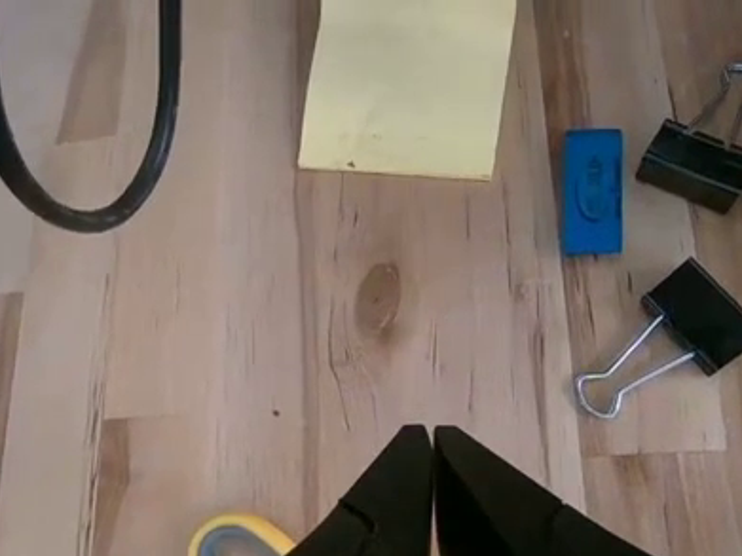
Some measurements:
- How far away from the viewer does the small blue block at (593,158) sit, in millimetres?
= 214
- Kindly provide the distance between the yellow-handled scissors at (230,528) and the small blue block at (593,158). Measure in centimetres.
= 17.8
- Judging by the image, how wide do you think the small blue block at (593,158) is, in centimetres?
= 1.9
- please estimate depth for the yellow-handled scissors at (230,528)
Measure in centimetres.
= 20.7
